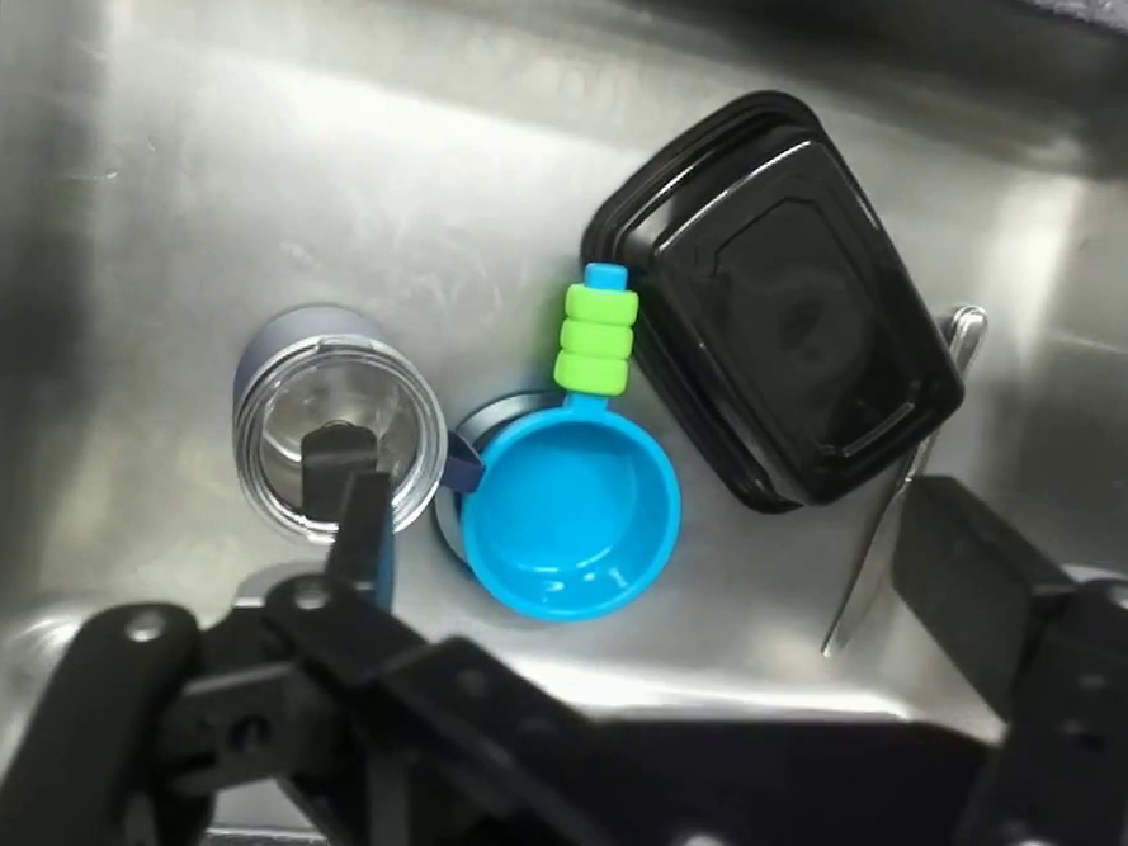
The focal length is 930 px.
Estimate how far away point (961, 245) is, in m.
0.525
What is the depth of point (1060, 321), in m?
0.535
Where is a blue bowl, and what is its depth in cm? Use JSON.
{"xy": [572, 507], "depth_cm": 52.2}
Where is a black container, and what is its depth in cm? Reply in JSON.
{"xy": [792, 353], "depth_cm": 47.5}
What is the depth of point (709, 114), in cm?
48.2
